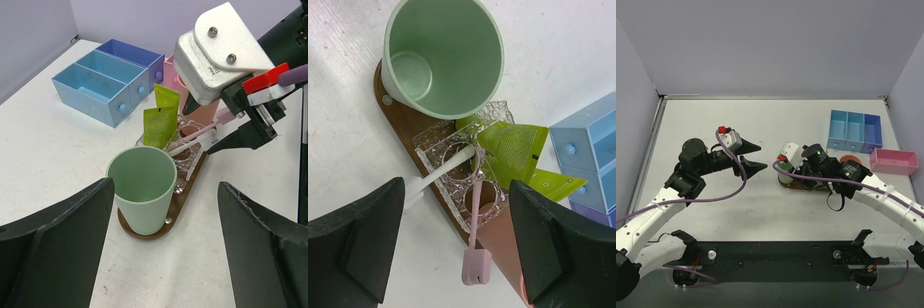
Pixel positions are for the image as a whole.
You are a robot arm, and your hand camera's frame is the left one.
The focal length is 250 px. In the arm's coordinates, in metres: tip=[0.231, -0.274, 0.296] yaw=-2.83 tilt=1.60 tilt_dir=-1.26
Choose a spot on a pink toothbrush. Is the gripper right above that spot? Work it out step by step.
Pink toothbrush: pixel (219, 119)
Going straight down, the gripper lands at: (164, 296)
Gap right in the image ≈ 0.076 m
Gap up in the image ≈ 0.213 m
Image right, in the arm's axes = (cos(yaw), sin(yaw)) = (cos(-2.83), sin(-2.83)) = (-0.952, -0.307)
Image up, in the arm's axes = (-sin(yaw), cos(yaw)) = (0.307, -0.952)
Move = gap right · image right + gap up · image up = 0.076 · (-0.952, -0.307) + 0.213 · (0.307, -0.952) = (-0.007, -0.226) m
New position = tip + move = (0.231, -0.274) + (-0.007, -0.226) = (0.224, -0.500) m
Distance to move = √((-0.007)² + (-0.226)²) = 0.226 m
Lined up (within 0.02 m)? 0.226 ≥ 0.02, so no
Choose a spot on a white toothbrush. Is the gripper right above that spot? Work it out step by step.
White toothbrush: pixel (187, 146)
Going straight down, the gripper lands at: (164, 296)
Gap right in the image ≈ 0.029 m
Gap up in the image ≈ 0.188 m
Image right, in the arm's axes = (cos(yaw), sin(yaw)) = (cos(-2.83), sin(-2.83)) = (-0.952, -0.307)
Image up, in the arm's axes = (-sin(yaw), cos(yaw)) = (0.307, -0.952)
Move = gap right · image right + gap up · image up = 0.029 · (-0.952, -0.307) + 0.188 · (0.307, -0.952) = (0.030, -0.188) m
New position = tip + move = (0.231, -0.274) + (0.030, -0.188) = (0.261, -0.462) m
Distance to move = √(0.030² + (-0.188)²) = 0.190 m
Lined up (within 0.02 m)? 0.190 ≥ 0.02, so no
